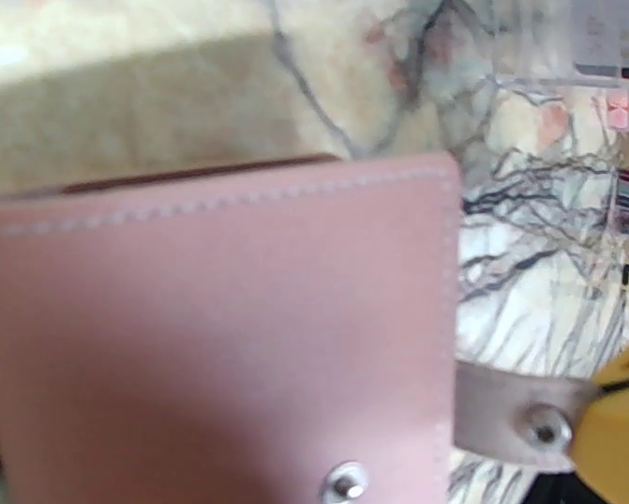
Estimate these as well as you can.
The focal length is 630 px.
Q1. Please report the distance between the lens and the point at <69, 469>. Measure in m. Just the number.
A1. 0.072

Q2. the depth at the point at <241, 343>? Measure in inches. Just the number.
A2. 3.2

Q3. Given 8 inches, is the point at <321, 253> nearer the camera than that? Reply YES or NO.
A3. YES

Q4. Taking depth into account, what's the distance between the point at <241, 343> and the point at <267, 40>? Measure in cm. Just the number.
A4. 6.5

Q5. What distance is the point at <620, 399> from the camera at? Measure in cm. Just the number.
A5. 10.4

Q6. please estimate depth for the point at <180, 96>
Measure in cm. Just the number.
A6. 10.3

